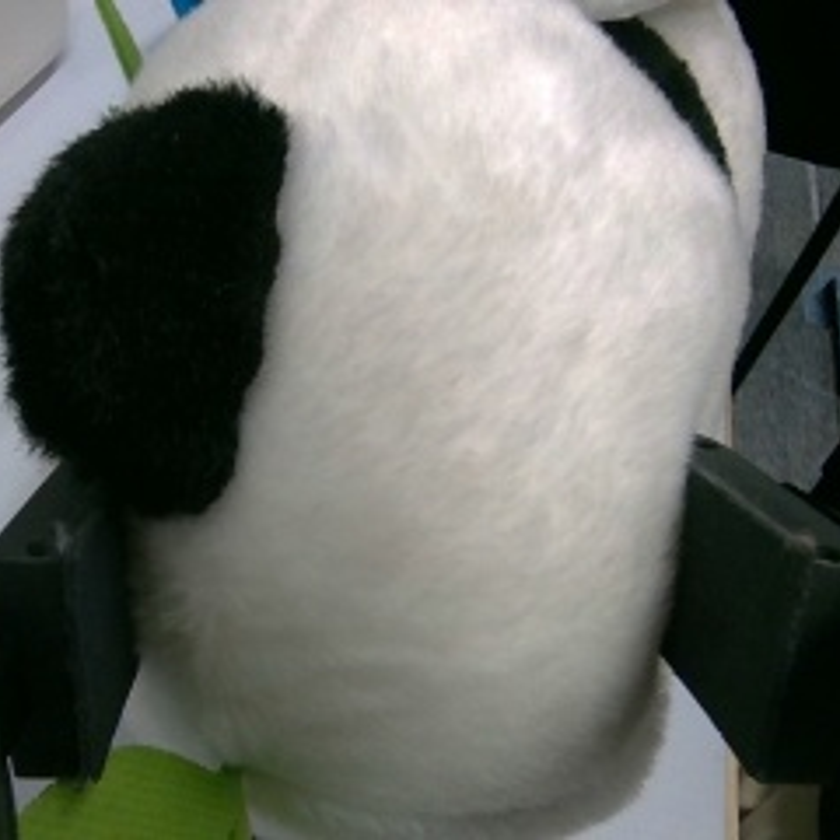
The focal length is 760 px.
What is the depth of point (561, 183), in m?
0.066
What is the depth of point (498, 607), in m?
0.067
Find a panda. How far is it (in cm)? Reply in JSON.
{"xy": [372, 285], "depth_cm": 6.3}
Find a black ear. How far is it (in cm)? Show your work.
Position in the image: (141, 236)
Endpoints: (2, 285), (264, 304)
Span in the image = sqrt((264 - 2)^2 + (304 - 285)^2) = 263 px
Actual span: about 2.2 cm
Depth = focal length * actual span / span in the image = 760 * 2.2 / 263 = 6.4 cm
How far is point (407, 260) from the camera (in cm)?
6.3
